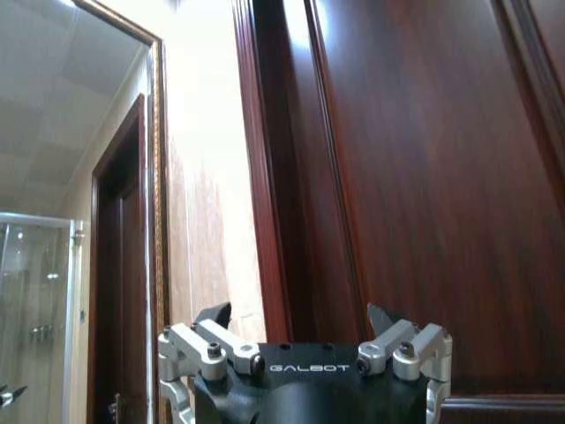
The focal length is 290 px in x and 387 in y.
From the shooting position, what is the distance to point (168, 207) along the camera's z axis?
3.383ft

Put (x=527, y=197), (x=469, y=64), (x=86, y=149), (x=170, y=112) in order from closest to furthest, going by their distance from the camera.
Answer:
(x=527, y=197) → (x=469, y=64) → (x=170, y=112) → (x=86, y=149)

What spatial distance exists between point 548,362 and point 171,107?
1262 mm

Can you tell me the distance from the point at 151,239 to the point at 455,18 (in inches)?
37.76

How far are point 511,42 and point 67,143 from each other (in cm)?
169.6

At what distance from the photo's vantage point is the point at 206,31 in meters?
1.12

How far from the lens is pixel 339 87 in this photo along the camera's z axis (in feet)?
2.58

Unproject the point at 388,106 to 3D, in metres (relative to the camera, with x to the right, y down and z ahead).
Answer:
(0.252, -0.195, 0.683)

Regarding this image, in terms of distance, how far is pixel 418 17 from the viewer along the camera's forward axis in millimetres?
659

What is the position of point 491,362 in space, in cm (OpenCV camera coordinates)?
(36.9, 19.7, 50.2)

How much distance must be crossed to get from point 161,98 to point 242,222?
1.655 ft

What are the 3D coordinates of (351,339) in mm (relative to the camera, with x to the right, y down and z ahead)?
(162, 222, 680)

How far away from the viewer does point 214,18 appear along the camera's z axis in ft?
3.58

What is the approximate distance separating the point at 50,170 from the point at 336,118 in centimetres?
146.1

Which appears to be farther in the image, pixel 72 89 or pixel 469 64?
pixel 72 89

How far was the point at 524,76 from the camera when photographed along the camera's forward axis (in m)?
0.51

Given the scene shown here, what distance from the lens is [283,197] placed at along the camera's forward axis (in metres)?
0.80

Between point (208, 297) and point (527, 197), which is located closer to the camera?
point (527, 197)

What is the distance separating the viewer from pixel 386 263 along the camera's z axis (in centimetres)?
64.7

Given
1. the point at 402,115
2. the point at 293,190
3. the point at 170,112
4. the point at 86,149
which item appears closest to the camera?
the point at 402,115

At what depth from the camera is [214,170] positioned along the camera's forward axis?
99.0 centimetres

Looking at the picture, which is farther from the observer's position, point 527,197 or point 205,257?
point 205,257

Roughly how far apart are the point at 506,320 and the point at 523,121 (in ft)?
0.87
